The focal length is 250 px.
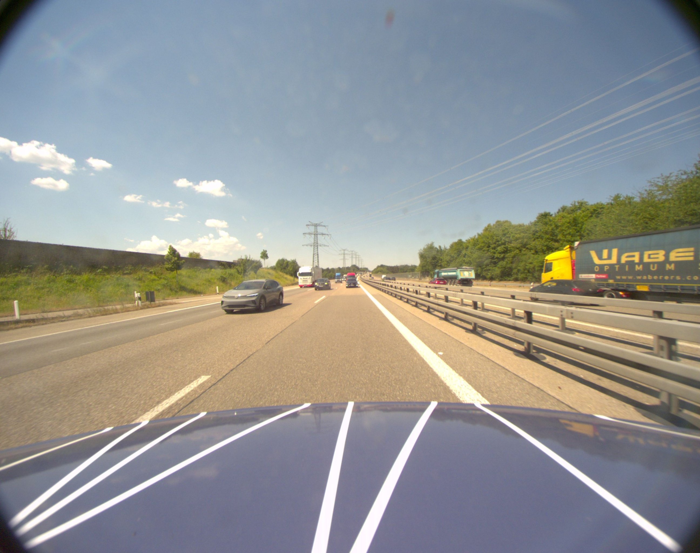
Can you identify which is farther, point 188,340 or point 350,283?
point 350,283

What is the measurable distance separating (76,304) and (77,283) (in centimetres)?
420

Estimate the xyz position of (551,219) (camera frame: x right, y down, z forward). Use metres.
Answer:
(36.04, -10.62, 44.17)

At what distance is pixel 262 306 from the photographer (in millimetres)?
12080

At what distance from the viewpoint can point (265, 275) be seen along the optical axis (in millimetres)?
59059

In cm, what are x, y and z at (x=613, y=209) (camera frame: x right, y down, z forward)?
(4105, -1086, 3846)

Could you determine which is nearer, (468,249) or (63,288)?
(63,288)

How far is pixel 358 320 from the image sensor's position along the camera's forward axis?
32.4 ft

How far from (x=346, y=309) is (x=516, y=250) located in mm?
50884

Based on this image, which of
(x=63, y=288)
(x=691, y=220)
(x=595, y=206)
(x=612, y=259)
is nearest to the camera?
(x=612, y=259)

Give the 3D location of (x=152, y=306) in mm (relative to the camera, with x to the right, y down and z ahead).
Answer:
(-13216, 1783, 16379)

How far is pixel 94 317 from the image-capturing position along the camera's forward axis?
1248cm

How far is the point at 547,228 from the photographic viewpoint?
44390mm

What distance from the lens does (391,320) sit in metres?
9.44

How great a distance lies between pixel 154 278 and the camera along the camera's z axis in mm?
30549

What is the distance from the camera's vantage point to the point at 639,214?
28159 mm

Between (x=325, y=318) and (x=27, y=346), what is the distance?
890 cm

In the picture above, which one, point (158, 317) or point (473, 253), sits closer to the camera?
point (158, 317)

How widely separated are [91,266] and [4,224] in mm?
7121

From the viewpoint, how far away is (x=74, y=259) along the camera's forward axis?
24587 mm

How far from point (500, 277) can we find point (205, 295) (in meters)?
54.7

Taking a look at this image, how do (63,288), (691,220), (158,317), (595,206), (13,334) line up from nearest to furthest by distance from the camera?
(13,334) → (158,317) → (63,288) → (691,220) → (595,206)

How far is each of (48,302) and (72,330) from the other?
15771mm
